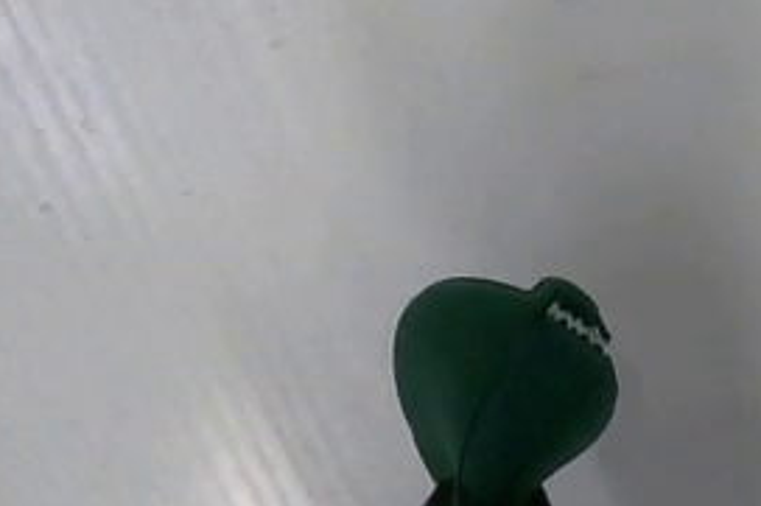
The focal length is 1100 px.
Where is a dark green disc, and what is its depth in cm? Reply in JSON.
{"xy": [499, 389], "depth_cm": 12.6}
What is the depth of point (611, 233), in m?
0.179
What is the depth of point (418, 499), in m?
0.196
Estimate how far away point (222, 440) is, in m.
0.192
